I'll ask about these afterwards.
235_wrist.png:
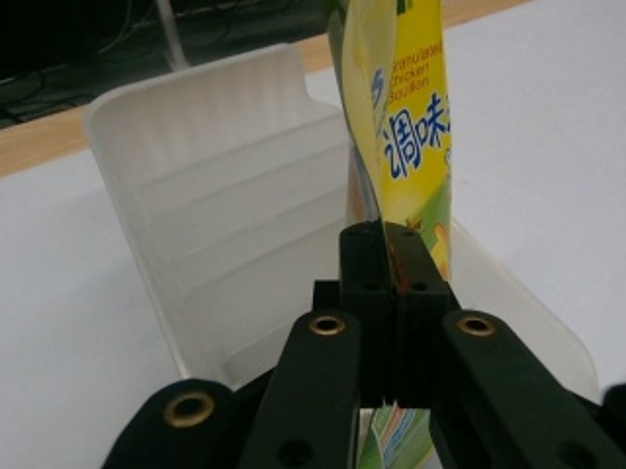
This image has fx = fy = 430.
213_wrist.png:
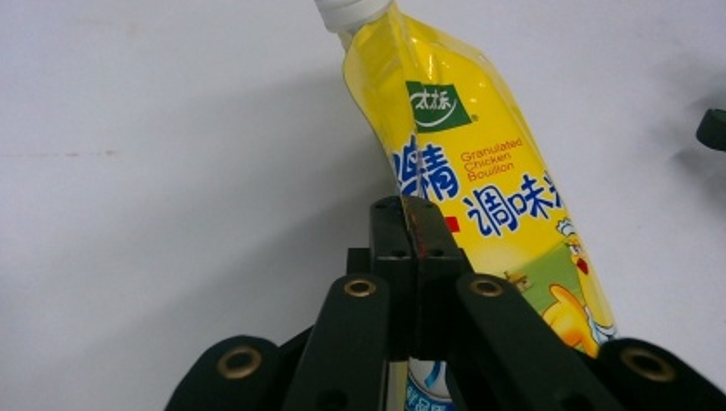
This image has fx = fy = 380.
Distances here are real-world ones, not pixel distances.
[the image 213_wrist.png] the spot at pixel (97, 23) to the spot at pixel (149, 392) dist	7.0in
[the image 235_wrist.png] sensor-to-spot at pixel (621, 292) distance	9.5in
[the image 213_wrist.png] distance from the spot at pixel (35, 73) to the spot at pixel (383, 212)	7.1in
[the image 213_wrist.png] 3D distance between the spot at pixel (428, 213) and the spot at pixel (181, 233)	4.2in
